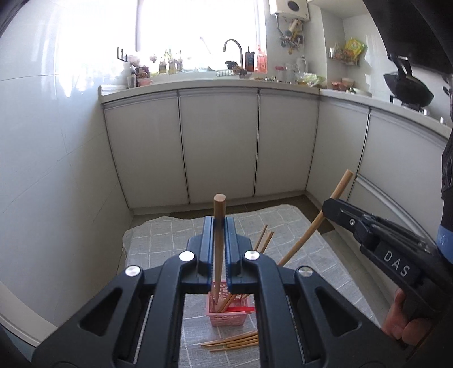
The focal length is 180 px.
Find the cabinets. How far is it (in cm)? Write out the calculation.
Position in the image: (218, 147)
Edges: (182, 147), (256, 145)
Size in the image = sqrt((256 - 182)^2 + (147 - 145)^2) = 74 px
True size: about 38.3 cm
Depth = focal length * true size / size in the image = 180 * 38.3 / 74 = 93.2 cm
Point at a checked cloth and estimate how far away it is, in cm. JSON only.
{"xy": [158, 241], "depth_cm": 46.9}
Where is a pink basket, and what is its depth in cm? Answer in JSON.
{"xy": [229, 311], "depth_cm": 22.2}
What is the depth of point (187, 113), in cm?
76.8
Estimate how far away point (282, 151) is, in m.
0.940
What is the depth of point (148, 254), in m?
0.421
